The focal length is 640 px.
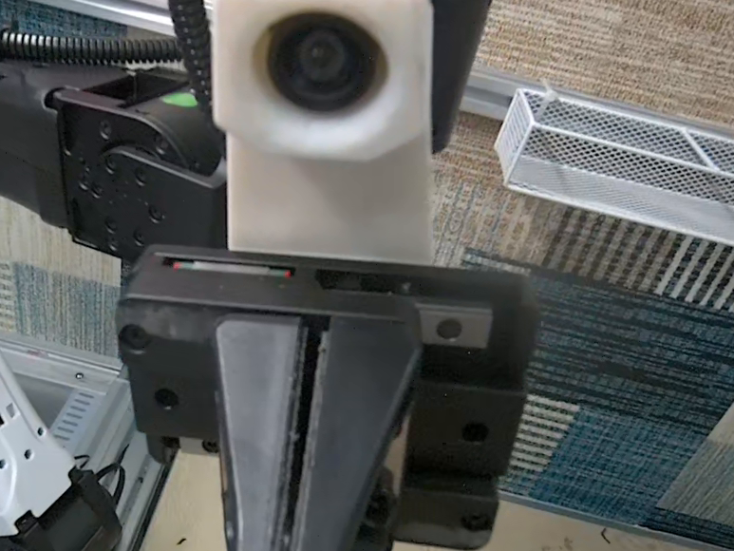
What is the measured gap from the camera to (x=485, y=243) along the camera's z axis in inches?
26.28

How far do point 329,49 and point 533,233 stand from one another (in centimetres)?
58.1

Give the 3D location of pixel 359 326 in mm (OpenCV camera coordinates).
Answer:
(-3, 11, 146)

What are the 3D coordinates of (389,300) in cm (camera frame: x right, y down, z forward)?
(0.4, 0.6, 15.1)

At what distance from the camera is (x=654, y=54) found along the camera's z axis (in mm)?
585

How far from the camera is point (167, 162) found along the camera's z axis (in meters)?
0.241

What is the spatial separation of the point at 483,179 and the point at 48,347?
53.6cm

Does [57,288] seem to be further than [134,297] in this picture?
Yes

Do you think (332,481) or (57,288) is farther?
(57,288)

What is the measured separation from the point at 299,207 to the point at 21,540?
1.227 ft

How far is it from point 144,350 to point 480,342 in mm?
82

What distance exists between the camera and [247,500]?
0.121m

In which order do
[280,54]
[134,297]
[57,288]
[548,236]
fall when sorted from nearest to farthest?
1. [280,54]
2. [134,297]
3. [548,236]
4. [57,288]

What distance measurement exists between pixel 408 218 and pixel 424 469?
6.4cm

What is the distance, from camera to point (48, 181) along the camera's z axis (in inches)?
10.13

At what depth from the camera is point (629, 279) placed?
68.1cm

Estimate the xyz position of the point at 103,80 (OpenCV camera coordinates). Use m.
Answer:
(-0.113, -0.077, 0.266)

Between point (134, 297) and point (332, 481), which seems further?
point (134, 297)

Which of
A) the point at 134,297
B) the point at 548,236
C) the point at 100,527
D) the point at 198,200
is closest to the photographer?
the point at 134,297

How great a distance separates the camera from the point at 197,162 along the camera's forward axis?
24.4 cm

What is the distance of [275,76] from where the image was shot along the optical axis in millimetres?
107

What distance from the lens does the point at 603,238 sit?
0.663 metres

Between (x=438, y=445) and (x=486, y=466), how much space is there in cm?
1.5
